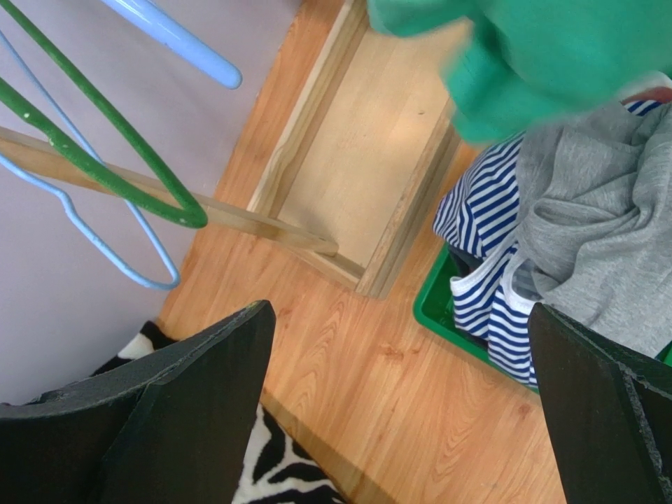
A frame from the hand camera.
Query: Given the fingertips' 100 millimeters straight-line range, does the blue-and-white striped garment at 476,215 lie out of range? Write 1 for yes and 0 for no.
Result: 1
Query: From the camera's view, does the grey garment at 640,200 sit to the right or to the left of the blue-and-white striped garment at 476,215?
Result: Right.
